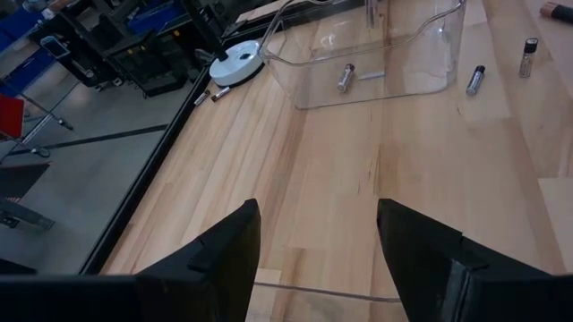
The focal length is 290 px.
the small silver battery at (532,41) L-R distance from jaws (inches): right: 10
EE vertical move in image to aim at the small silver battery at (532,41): up
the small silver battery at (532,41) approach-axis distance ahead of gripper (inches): 9
